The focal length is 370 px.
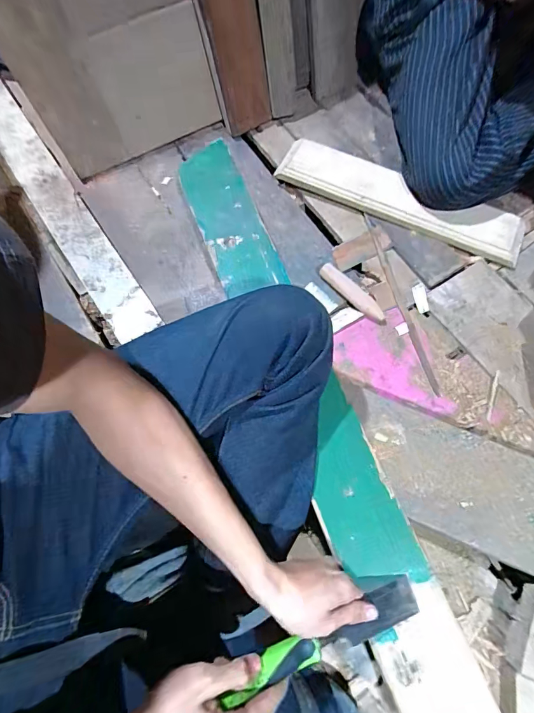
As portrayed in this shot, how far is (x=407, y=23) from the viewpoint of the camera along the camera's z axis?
67.0 cm

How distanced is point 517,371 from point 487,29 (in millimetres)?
589

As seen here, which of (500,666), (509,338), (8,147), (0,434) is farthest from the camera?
(8,147)

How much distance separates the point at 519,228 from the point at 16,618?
3.054ft

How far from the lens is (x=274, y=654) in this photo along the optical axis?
13.73 inches

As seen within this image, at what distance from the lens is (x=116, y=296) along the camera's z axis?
71.8 centimetres

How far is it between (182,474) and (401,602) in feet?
0.947

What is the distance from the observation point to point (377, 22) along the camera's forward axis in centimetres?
73.0

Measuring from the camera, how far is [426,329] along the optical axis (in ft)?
2.184

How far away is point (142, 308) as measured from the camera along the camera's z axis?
2.306 ft

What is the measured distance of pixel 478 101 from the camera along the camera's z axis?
619mm

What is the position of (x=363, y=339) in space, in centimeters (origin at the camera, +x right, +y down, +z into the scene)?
(17.6, -3.2, 67.1)

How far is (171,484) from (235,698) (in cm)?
18.9

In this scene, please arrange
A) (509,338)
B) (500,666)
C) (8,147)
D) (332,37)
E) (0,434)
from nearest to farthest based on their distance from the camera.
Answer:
(0,434) < (500,666) < (509,338) < (332,37) < (8,147)

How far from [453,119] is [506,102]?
0.464 feet

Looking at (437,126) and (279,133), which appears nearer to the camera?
(437,126)

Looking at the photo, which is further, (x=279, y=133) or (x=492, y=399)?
(x=279, y=133)

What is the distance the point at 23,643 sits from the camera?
327 millimetres

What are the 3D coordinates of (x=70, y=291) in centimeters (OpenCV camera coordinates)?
(-39.0, -13.0, 74.6)

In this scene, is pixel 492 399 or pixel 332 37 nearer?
pixel 492 399

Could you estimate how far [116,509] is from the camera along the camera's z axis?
385 mm

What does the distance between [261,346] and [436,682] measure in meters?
0.409

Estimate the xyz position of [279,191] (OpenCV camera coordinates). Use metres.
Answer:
(0.027, -0.350, 0.784)
